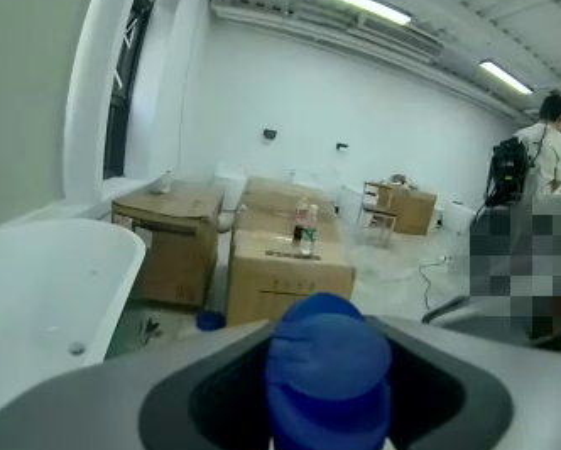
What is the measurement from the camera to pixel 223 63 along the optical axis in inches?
121.13

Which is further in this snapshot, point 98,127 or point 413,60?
point 413,60

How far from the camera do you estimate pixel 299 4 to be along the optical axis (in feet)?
8.442

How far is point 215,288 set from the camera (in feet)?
5.283

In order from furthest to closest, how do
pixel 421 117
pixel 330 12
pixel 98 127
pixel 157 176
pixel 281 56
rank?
pixel 421 117 > pixel 281 56 > pixel 330 12 > pixel 157 176 > pixel 98 127

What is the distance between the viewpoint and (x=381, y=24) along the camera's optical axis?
2492 mm

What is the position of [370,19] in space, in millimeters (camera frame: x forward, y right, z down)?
(2458, 1066, -2586)

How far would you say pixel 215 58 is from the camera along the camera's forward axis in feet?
9.967

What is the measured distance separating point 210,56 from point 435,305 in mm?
3836

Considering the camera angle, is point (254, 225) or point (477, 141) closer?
point (254, 225)

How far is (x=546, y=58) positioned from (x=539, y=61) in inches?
5.03

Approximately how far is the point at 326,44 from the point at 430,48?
4.820 feet

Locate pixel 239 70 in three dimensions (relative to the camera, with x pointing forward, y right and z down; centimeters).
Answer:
(313.4, -62.7, -209.4)

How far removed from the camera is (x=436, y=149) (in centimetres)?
377.2

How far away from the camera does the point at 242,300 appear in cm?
111.5

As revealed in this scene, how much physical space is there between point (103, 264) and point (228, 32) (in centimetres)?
341.7

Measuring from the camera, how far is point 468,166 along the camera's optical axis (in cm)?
395.2

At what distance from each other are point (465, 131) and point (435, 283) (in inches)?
135.36

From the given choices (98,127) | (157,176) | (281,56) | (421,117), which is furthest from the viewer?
(421,117)

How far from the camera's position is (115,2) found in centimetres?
97.7

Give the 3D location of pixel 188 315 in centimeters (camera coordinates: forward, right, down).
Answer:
(130.3, -48.1, 47.1)

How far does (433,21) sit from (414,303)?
3.204 metres
